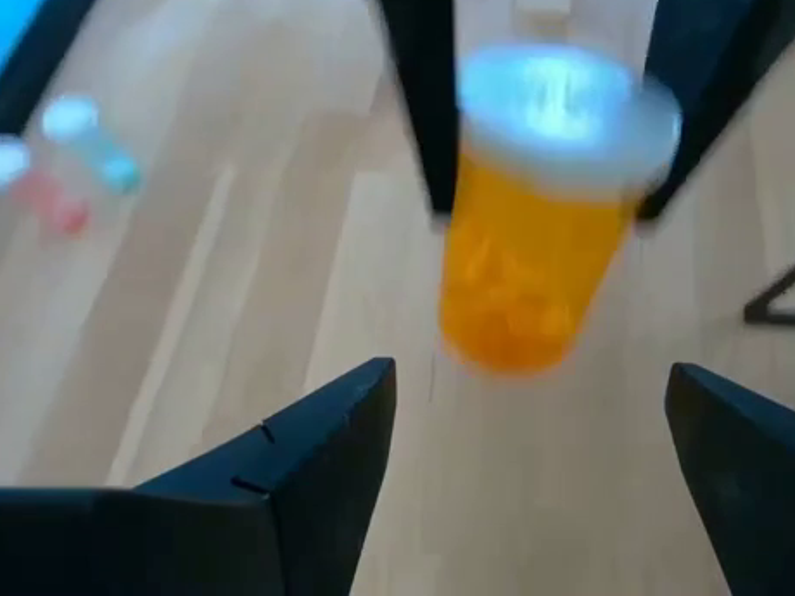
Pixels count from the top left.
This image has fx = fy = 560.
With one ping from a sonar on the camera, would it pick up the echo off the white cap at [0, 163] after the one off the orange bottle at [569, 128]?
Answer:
yes
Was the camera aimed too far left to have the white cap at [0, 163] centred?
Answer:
no
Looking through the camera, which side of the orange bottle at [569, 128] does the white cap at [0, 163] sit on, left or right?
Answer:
left
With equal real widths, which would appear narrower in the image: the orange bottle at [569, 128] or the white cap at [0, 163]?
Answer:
the white cap
